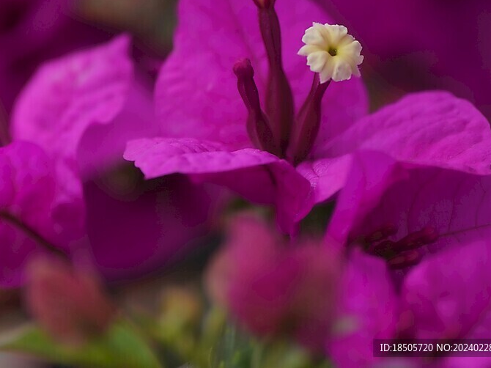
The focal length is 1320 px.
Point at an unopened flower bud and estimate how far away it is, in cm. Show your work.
Pixel: (68, 301)
Opposite edges: (28, 268), (104, 332)
Size in pixels = √((104 - 28)² + (332 - 268)²) = 99 px
Actual size ≈ 1.1 cm
Distance from the camera = focal length · actual size / size in pixels = 1320 · 1.1 / 99 = 14.7 cm
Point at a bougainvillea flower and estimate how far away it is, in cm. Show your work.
Pixel: (283, 83)
Opposite edges: (166, 61), (487, 167)
Size in pixels = √((487 - 166)² + (167 - 61)²) = 338 px
Actual size ≈ 4.0 cm
Distance from the camera = focal length · actual size / size in pixels = 1320 · 4.0 / 338 = 15.6 cm
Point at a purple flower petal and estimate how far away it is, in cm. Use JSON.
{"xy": [459, 206], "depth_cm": 14.9}
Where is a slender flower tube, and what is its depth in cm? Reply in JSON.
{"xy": [274, 59], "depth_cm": 15.3}
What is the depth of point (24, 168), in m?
0.152
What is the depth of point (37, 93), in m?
0.172
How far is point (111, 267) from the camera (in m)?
0.173
